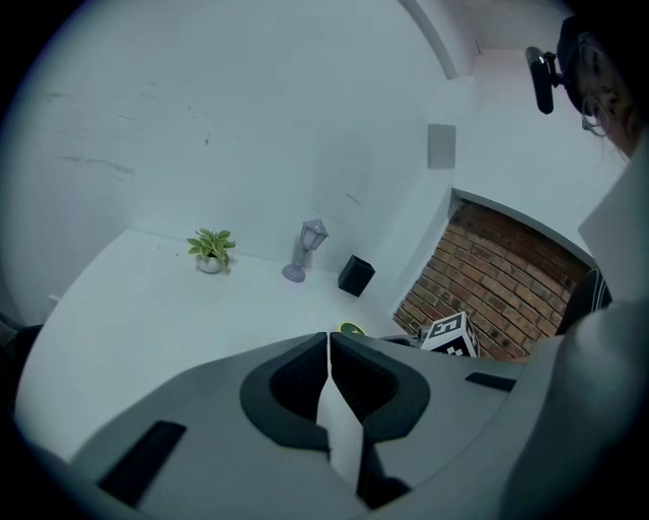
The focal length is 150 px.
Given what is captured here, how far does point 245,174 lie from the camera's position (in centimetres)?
32.9

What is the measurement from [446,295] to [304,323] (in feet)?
2.557

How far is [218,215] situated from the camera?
1.117 ft

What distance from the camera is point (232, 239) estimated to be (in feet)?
1.273

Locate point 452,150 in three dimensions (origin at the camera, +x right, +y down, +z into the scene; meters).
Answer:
(0.601, -0.512, 0.507)

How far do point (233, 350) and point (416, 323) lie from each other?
0.903m

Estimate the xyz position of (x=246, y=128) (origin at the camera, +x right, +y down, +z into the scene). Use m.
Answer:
(-0.186, -0.309, 0.273)

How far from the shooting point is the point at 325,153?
1.320 feet

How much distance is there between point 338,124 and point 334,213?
0.948 ft

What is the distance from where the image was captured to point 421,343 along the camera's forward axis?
21.0 centimetres

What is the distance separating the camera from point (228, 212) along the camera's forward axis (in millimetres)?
351

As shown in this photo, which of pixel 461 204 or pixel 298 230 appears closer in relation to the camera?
pixel 298 230

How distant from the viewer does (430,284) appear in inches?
29.69

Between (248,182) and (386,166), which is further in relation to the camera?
(386,166)

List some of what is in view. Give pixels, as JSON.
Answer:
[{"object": "fan", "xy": [350, 329]}]

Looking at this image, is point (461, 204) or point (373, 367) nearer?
point (373, 367)

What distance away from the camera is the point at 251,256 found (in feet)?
1.453

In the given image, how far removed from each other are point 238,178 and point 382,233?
638mm
